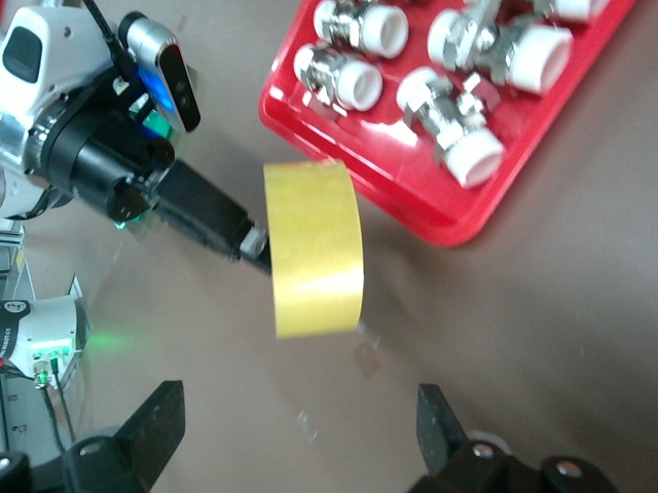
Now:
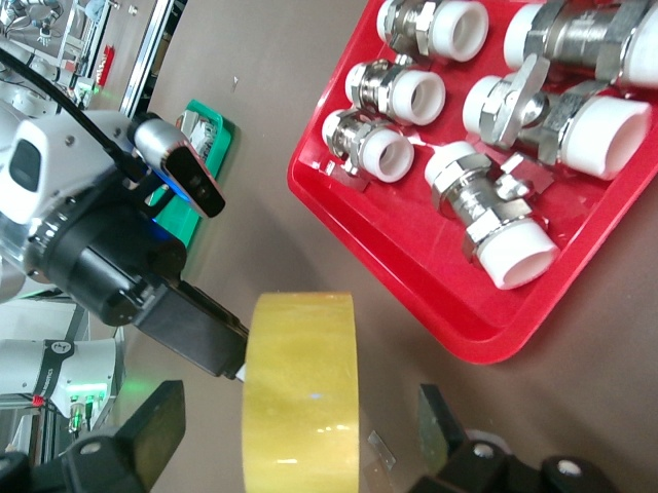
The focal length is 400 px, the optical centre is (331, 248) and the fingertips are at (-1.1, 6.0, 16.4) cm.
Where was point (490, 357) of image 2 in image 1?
[456, 239]
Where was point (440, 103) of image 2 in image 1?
[404, 37]
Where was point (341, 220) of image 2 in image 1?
[318, 146]
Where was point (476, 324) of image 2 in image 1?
[442, 218]
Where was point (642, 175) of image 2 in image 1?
[565, 88]
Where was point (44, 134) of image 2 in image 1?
[45, 20]
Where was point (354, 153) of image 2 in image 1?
[329, 84]
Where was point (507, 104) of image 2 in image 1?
[469, 33]
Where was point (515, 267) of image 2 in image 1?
[475, 167]
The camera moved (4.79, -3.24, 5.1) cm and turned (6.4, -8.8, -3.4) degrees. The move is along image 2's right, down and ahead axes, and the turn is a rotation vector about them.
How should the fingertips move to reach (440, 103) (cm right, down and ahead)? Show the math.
Match in image 1: (404, 37)
Lens distortion: small
Corrected for the turn = (404, 37) rotated by (-6.4, 8.8, 3.4) degrees = (476, 90)
Disparity in x = 476 - 440 = 36 px
Pixels from centre = 476 - 331 = 145 px
Depth = (focal length * move right - pixels from centre * move ahead) / disparity = (400 * 4.79 - 145 * 5.1) / 36 = (1916 - 739.5) / 36 = 1176.5 / 36 = 32.7 cm
Right of the camera = (x - centre x) * depth / focal length = (440 - 331) * 32.7 / 400 = 8.9 cm
Down from the camera = (y - centre y) * depth / focal length = (103 - 248) * 32.7 / 400 = -11.9 cm
From the fingertips = (right, down, depth) - fingertips = (8.9, -11.9, 32.7) - (-1.1, 6.0, 16.4) = (10.0, -17.9, 16.3) cm
Between the fingers? no
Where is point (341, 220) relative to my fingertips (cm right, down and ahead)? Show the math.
Match in image 1: (318, 146)
Lens distortion: small
Corrected for the turn = (318, 146) rotated by (-6.4, 8.8, 3.4) degrees = (384, 193)
Disparity in x = 384 - 341 = 43 px
Pixels from centre = 384 - 331 = 53 px
Depth = (focal length * move right - pixels from centre * move ahead) / disparity = (400 * 4.79 - 53 * 5.1) / 43 = (1916 - 270.3) / 43 = 1645.7 / 43 = 38.3 cm
Right of the camera = (x - centre x) * depth / focal length = (341 - 331) * 38.3 / 400 = 1.0 cm
Down from the camera = (y - centre y) * depth / focal length = (220 - 248) * 38.3 / 400 = -2.7 cm
From the fingertips = (right, down, depth) - fingertips = (1.0, -2.7, 38.3) - (-1.1, 6.0, 16.4) = (2.1, -8.7, 21.9) cm
Between the fingers? no
